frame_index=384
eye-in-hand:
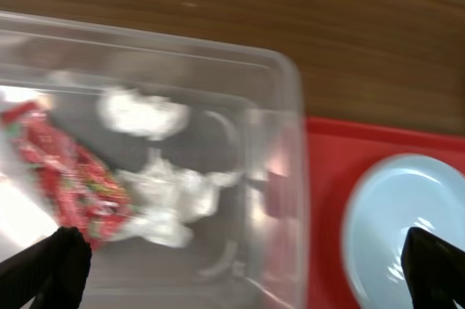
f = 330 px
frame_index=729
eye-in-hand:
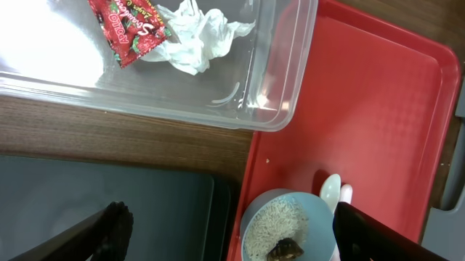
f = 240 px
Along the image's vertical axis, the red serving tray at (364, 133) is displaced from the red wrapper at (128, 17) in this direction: down.
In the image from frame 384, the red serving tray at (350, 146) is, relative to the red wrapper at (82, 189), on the right.
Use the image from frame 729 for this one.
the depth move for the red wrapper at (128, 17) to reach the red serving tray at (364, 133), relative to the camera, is farther
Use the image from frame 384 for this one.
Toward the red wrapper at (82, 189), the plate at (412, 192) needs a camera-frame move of 30.2cm to the left, 2.3cm up and 10.5cm back.
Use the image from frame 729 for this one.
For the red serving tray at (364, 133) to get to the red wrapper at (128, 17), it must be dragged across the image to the left.
